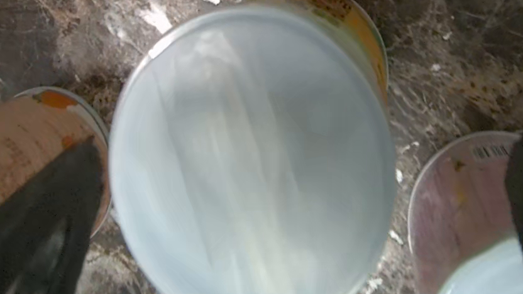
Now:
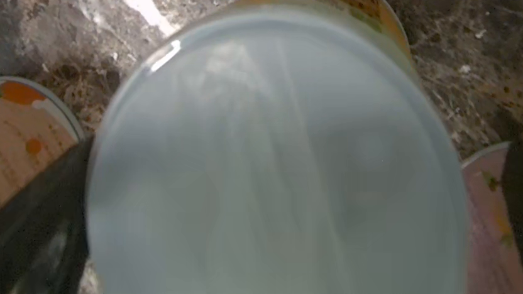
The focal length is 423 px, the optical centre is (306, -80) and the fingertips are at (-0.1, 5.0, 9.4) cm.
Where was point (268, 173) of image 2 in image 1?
[240, 126]
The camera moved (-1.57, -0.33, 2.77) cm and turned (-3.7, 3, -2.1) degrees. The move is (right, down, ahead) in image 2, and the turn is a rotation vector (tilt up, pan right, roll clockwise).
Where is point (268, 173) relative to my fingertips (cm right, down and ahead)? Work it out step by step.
In image 1: (240, 126)
Lens distortion: small
Without the rotation = (240, 126) rotated by (3.7, -3, 2.1) degrees = (212, 92)
Shift in y = 92 − 173 = -81 px
Pixels from centre = 92 − (-80) = 172 px
Depth = (focal length × move down − pixels from centre × move ahead) / shift = (423 × (-0.33) − 172 × 2.77) / (-81) = (-139.59 − 476.44) / (-81) = -616.03 / (-81) = 7.6 cm
Right of the camera ≈ -0.7 cm
Down from the camera ≈ 4.3 cm
From the fingertips = (right, down, depth) − fingertips = (-0.7, 4.3, 7.6) − (-0.1, 5.0, 9.4) = (-0.6, -0.7, -1.8) cm
Between the fingers? maybe
